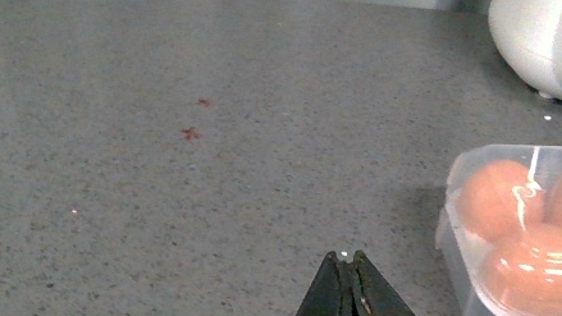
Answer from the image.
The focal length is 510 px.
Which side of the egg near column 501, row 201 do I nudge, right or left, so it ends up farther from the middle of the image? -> Left
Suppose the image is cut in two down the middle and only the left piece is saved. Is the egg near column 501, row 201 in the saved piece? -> No
